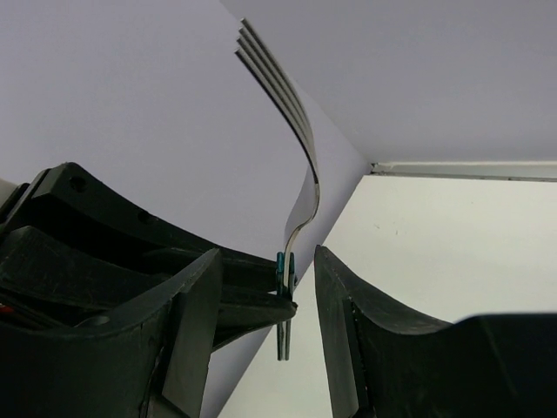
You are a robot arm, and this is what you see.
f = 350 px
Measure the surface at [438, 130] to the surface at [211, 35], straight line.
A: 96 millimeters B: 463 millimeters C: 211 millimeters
B
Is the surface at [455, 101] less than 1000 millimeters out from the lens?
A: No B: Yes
B
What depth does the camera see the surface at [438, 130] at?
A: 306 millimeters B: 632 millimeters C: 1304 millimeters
B
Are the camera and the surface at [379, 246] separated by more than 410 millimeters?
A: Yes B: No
A
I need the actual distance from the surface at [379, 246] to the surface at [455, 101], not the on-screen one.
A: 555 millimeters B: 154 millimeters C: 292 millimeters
C
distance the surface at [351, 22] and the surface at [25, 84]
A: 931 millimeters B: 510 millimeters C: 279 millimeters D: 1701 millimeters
B
